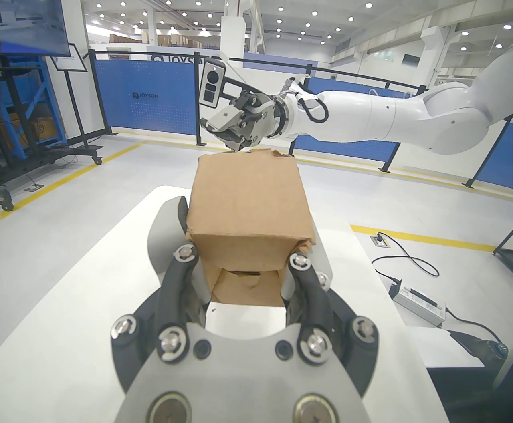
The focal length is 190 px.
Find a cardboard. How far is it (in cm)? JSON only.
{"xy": [248, 216], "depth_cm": 10.1}
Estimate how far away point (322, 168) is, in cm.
263.8
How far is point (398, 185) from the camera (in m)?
2.446
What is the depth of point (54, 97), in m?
2.014
